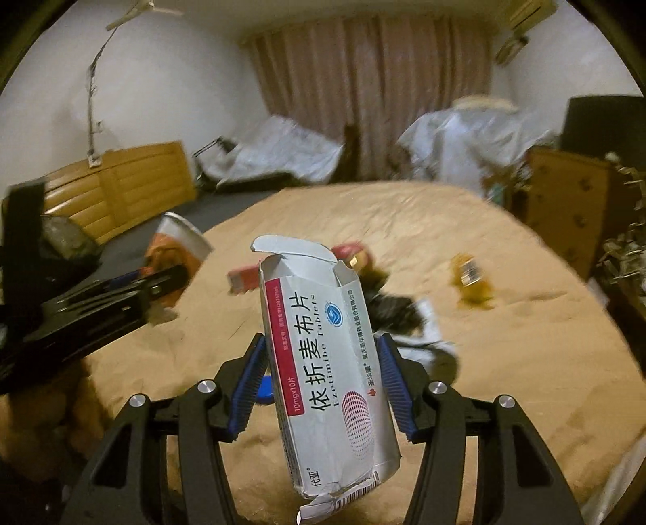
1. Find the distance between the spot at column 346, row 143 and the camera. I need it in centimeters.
211.2
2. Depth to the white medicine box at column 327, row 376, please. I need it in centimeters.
9.8
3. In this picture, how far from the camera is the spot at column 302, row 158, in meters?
2.093
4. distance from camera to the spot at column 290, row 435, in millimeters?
82
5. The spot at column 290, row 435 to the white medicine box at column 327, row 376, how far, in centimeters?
3.0
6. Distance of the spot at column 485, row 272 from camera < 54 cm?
yep
